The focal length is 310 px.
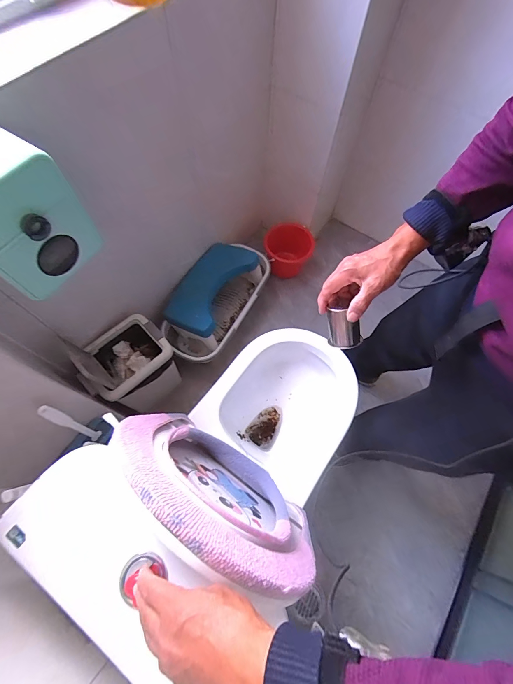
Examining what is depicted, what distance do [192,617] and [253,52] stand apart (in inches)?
50.28

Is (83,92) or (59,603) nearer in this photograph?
(59,603)

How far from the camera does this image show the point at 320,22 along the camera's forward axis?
1163mm

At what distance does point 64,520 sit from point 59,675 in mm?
165

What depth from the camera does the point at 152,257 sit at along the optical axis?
1.271 meters

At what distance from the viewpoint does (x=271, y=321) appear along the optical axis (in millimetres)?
1351

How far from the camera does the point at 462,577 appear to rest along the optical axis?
38.79 inches

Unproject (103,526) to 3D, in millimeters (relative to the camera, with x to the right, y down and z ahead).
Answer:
(-207, 250, 420)

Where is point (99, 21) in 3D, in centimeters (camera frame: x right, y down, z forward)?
(-31.9, -64.8, 62.7)

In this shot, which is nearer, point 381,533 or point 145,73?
point 145,73

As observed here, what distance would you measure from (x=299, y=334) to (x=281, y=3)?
1012 mm

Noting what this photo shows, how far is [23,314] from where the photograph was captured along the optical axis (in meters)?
0.729

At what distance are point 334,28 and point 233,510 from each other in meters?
1.729

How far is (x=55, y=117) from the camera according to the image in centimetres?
61.1

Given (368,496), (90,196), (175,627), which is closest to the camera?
(175,627)

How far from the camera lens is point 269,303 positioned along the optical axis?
1.368 m

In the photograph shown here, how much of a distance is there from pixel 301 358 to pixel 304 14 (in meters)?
1.189

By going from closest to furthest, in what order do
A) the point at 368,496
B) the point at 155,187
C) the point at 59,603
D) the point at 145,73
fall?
the point at 59,603, the point at 145,73, the point at 155,187, the point at 368,496

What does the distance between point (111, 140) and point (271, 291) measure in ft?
2.619

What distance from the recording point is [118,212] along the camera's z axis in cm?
99.8

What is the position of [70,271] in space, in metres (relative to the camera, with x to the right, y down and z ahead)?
(-0.363, -0.137, 0.604)

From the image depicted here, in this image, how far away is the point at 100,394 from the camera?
0.903 metres

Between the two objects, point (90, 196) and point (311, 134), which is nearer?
point (90, 196)
